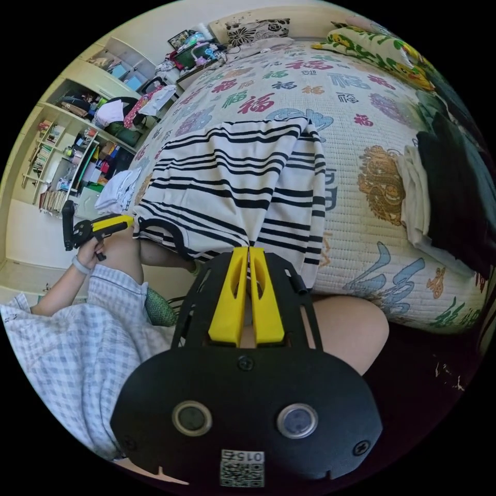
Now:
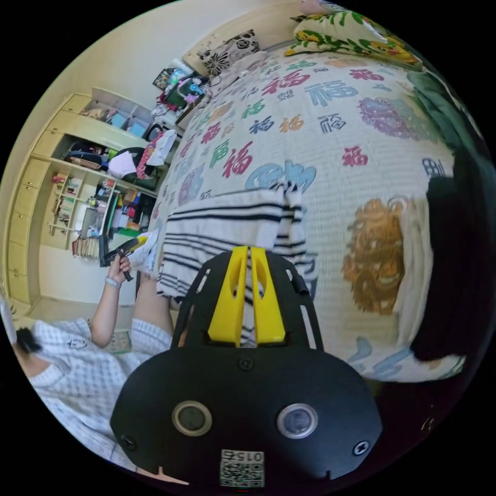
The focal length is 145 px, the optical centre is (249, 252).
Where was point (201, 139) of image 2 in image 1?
[211, 90]
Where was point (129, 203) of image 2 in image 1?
[106, 156]
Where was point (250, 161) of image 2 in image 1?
[272, 105]
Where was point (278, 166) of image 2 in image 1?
[300, 111]
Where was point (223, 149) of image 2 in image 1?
[241, 95]
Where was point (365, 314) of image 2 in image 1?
[380, 221]
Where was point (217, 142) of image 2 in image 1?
[232, 92]
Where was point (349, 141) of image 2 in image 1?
[359, 111]
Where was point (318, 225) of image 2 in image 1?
[335, 151]
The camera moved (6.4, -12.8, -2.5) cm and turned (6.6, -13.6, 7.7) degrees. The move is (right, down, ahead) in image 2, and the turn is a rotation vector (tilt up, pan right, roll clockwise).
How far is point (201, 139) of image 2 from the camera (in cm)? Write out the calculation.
In image 1: (211, 90)
Lens distortion: too large to triangulate
Estimated depth ≈ 51.2 cm
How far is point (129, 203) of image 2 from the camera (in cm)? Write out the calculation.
In image 1: (106, 156)
Lens distortion: too large to triangulate
Estimated depth ≈ 158.1 cm
